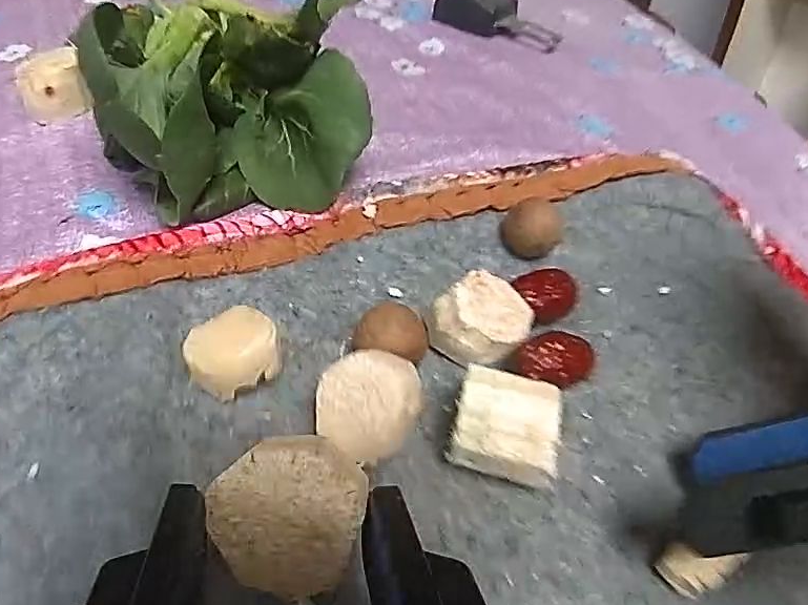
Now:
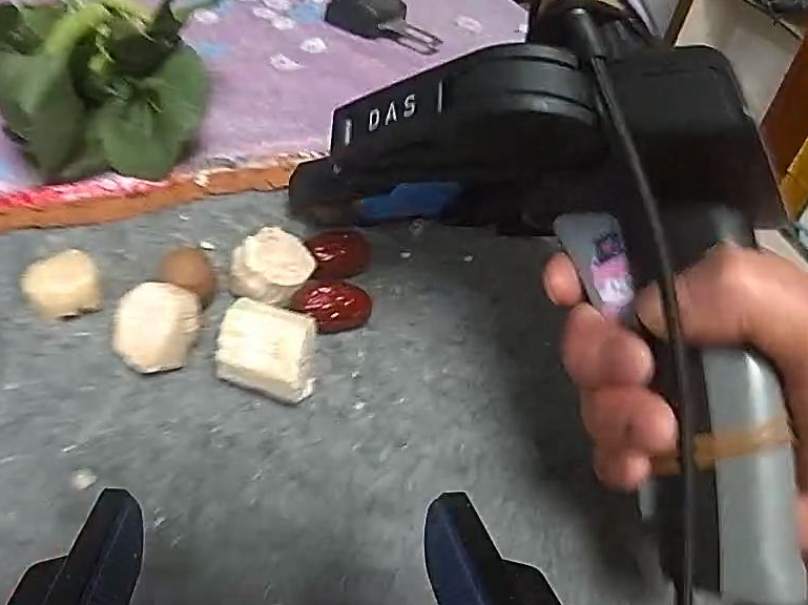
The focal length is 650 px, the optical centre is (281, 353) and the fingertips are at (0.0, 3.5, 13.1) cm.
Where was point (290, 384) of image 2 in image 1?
[544, 470]
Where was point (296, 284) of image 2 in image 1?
[518, 339]
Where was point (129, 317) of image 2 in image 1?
[337, 398]
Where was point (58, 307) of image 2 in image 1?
[229, 382]
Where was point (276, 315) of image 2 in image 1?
[523, 389]
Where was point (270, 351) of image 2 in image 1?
[521, 434]
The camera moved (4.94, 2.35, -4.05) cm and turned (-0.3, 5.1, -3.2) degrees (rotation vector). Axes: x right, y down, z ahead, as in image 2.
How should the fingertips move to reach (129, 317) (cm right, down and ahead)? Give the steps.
In image 1: (337, 398)
Lens distortion: small
With the camera's turn undone = (337, 398) rotated by (0.3, -5.1, 3.2) degrees = (277, 396)
Disparity in x = 277 - 129 = 148 px
Pixels from centre = 277 - 281 = -4 px
Depth = (focal length * move right - pixels from centre * move ahead) / disparity = (650 * 4.94 - (-4) * (-4.05)) / 148 = (3211 - 16.2) / 148 = 3194.8 / 148 = 21.6 cm
Right of the camera = (x - centre x) * depth / focal length = (129 - 281) * 21.6 / 650 = -5.1 cm
Down from the camera = (y - centre y) * depth / focal length = (317 - 353) * 21.6 / 650 = -1.2 cm
From the fingertips = (right, down, depth) - fingertips = (-5.1, -1.2, 21.6) - (0.0, 3.5, 13.1) = (-5.1, -4.7, 8.5) cm
Is that point where the fingertips would close? no
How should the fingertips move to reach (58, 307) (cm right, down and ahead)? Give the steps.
In image 1: (229, 382)
Lens distortion: too large to triangulate
Estimated depth ~ 22.1 cm
Right of the camera ~ -7.9 cm
Down from the camera ~ -1.7 cm
From the fingertips = (right, down, depth) - fingertips = (-7.9, -1.7, 22.1) - (0.0, 3.5, 13.1) = (-7.9, -5.2, 9.0) cm
Is that point where the fingertips would close? no
